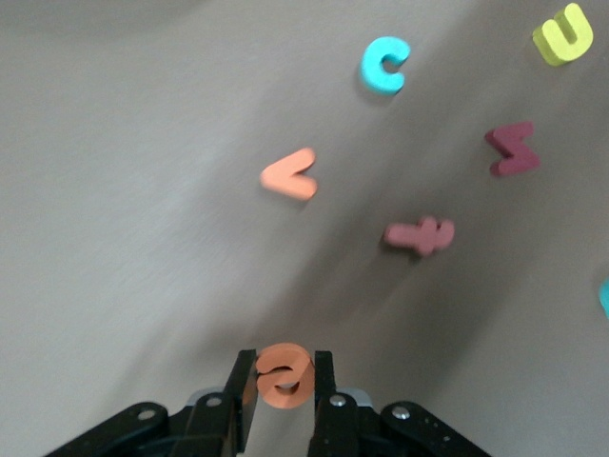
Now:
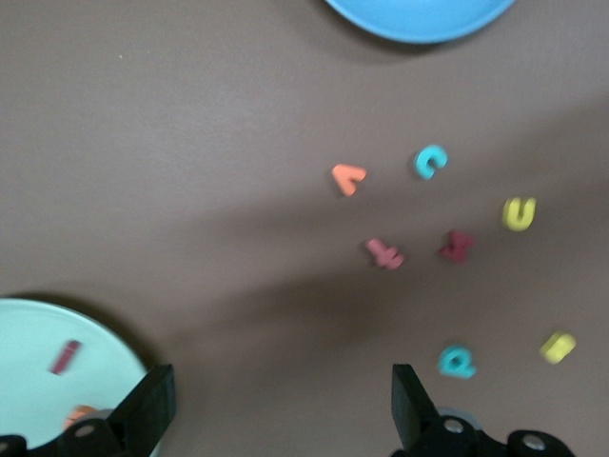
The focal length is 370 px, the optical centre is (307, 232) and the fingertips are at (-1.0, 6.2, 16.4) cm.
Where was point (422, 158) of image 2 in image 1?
[371, 70]
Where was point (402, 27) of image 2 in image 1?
out of view
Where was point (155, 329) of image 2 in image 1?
out of view
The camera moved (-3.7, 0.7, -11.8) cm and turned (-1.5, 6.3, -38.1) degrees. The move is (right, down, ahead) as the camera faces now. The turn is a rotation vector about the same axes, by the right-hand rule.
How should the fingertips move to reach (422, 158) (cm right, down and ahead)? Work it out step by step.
Same point in image 1: (371, 70)
Lens distortion: small
Without the rotation = (371, 70) rotated by (1.5, -6.3, 38.1) degrees = (420, 124)
Shift in y = 124 − 158 = -34 px
Pixels from centre = 124 − 232 = -108 px
Depth = (focal length × move down − pixels from centre × move ahead) ÷ shift = (370 × 0.7 − (-108) × (-11.8)) ÷ (-34) = (259 − 1274.4) ÷ (-34) = -1015.4 ÷ (-34) = 29.9 cm
Right of the camera = (x − centre x) × depth ÷ focal length = (422 − 307) × 29.9 ÷ 370 = 9.3 cm
Down from the camera = (y − centre y) × depth ÷ focal length = (158 − 232) × 29.9 ÷ 370 = -6.0 cm
From the fingertips = (right, down, depth) − fingertips = (9.3, -6.0, 29.9) − (-1.0, 6.2, 16.4) = (10.3, -12.2, 13.5) cm
Between the fingers? no
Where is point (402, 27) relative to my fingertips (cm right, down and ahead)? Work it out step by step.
Same point in image 1: out of view, so can't triangulate
Depth by eye ≈ 26.8 cm
Right of the camera ≈ 7.0 cm
Down from the camera ≈ -15.1 cm
From the fingertips = (right, down, depth) − fingertips = (7.0, -15.1, 26.8) − (-1.0, 6.2, 16.4) = (8.0, -21.3, 10.4) cm
Between the fingers? no
